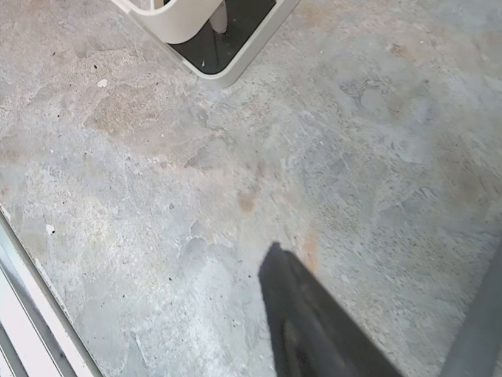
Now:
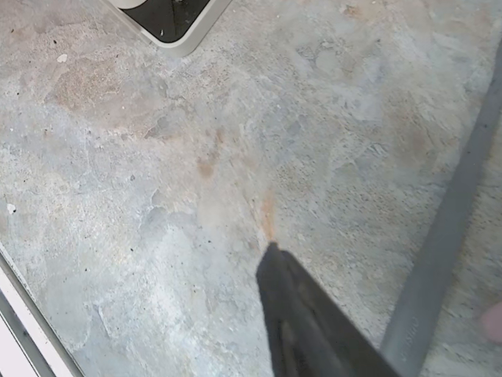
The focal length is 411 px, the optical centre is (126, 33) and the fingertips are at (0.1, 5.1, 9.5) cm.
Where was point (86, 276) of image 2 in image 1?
[123, 302]
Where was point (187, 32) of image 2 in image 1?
[229, 65]
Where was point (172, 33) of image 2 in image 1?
[214, 64]
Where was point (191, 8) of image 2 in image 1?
[233, 41]
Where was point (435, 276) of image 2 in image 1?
[489, 330]
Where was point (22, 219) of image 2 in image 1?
[60, 241]
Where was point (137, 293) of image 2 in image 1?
[175, 323]
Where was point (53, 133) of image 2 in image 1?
[93, 157]
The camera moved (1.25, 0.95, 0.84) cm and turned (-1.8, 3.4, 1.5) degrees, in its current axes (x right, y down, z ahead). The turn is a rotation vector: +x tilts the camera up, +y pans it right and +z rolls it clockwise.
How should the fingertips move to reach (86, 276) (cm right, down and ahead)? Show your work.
In image 1: (123, 302)
Lens distortion: small
Without the rotation = (123, 302) rotated by (1.8, -3.4, -1.5) degrees = (106, 285)
Disparity in x = 106 - 86 = 20 px
Pixels from centre = 106 - 126 = -20 px
Depth = (focal length × move right - pixels from centre × move ahead) / disparity = (411 × 1.25 - (-20) × 0.84) / 20 = (513.75 - (-16.8)) / 20 = 530.55 / 20 = 26.5 cm
Right of the camera ≈ -2.6 cm
Down from the camera ≈ 14.5 cm
From the fingertips = (right, down, depth) - fingertips = (-2.6, 14.5, 26.5) - (0.1, 5.1, 9.5) = (-2.7, 9.4, 17.0) cm
Would the fingertips close on that exact spot? no
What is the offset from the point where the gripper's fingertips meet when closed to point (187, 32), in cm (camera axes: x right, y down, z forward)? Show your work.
In image 1: (229, 65)
Lens distortion: small
Without the rotation = (229, 65) rotated by (1.8, -3.4, -1.5) degrees = (204, 49)
Disparity in x = 204 - 187 = 17 px
Pixels from centre = 204 - 126 = 78 px
Depth = (focal length × move right - pixels from centre × move ahead) / disparity = (411 × 1.25 - 78 × 0.84) / 17 = (513.75 - 65.52) / 17 = 448.23 / 17 = 26.4 cm
Right of the camera = (x - centre x) × depth / focal length = (187 - 126) × 26.4 / 411 = 3.9 cm
Down from the camera = (y - centre y) × depth / focal length = (32 - 33) × 26.4 / 411 = -0.1 cm
From the fingertips = (right, down, depth) - fingertips = (3.9, -0.1, 26.4) - (0.1, 5.1, 9.5) = (3.8, -5.2, 16.9) cm
Would the fingertips close on that exact spot? no
